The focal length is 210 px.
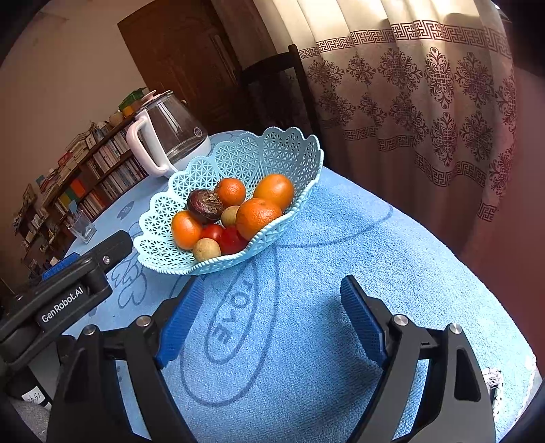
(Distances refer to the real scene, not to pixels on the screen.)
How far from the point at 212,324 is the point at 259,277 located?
0.06m

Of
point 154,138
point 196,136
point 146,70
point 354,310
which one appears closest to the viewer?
point 354,310

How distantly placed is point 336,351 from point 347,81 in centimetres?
86.4

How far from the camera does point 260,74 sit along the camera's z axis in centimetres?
91.9

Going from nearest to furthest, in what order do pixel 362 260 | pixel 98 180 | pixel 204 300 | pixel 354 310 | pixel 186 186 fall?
pixel 354 310 → pixel 362 260 → pixel 204 300 → pixel 186 186 → pixel 98 180

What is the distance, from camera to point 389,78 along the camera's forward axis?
48.2 centimetres

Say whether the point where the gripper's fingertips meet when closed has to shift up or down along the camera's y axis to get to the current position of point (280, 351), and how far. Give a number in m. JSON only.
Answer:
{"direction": "down", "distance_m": 0.043}

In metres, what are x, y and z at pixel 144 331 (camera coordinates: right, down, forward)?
(-0.048, 0.041, 0.061)

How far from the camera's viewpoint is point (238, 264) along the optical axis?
0.19 metres

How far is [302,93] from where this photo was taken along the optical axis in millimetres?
879

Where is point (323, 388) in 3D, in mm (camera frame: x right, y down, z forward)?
(28, 88, 83)

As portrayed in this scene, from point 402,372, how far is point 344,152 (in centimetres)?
112.0

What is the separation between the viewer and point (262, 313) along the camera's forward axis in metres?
0.14

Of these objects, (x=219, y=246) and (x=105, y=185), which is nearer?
(x=219, y=246)

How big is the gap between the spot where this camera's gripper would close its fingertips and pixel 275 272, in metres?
0.04

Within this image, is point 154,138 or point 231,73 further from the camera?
point 231,73

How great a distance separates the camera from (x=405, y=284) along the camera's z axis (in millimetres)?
110

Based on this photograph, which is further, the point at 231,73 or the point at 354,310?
the point at 231,73

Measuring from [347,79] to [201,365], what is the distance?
0.90m

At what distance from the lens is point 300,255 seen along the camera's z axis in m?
0.17

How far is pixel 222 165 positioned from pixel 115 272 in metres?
0.24

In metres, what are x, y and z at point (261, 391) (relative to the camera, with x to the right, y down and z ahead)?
(-0.005, 0.099, 0.095)

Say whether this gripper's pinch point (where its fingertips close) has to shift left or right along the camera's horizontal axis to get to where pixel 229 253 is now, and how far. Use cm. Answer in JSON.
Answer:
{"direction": "left", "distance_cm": 3.7}

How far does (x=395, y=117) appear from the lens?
0.57 meters

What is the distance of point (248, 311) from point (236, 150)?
21.8cm

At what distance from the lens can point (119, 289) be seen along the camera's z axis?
0.23m

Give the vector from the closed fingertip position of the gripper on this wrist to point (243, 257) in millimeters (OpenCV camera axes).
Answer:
(-20, -13, 13)
